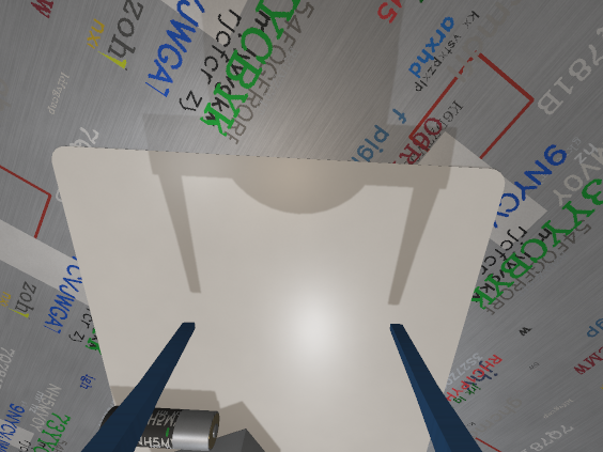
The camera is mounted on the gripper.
depth reading for the spot at pixel (509, 81): 5 inches
depth reading for the battery @ (179, 429): 7 inches
depth reading for the spot at pixel (96, 283): 6 inches
depth reading for the spot at pixel (64, 368): 8 inches
depth reading for the spot at pixel (335, 403): 7 inches
depth reading for the spot at pixel (463, 178): 5 inches
the spot at pixel (431, 261) depth value: 6 inches
the spot at pixel (22, 34) camera range: 5 inches
